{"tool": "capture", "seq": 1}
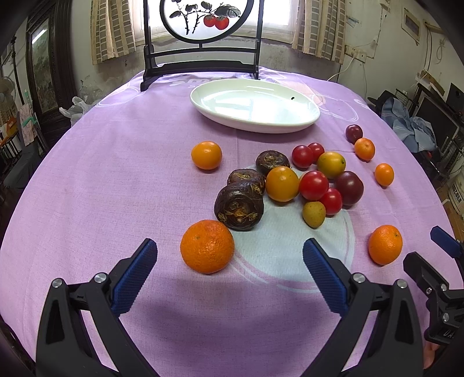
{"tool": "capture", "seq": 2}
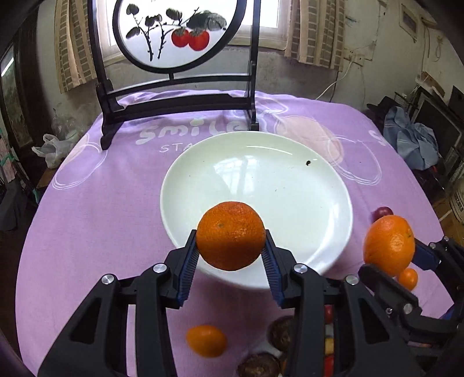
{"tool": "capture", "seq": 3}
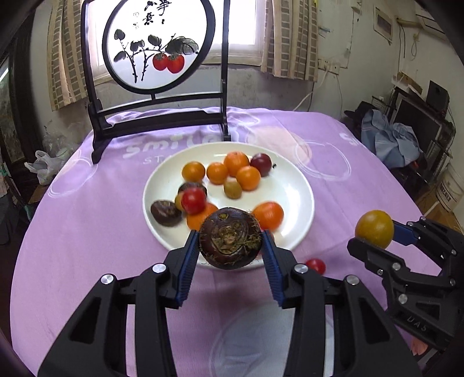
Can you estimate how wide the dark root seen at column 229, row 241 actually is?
1.6 in
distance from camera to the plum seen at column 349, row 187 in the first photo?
6.8 in
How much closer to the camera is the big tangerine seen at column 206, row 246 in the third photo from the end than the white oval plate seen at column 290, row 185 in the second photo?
5.3 in
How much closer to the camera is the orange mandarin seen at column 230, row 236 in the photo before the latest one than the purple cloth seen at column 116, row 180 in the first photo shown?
4.2 in
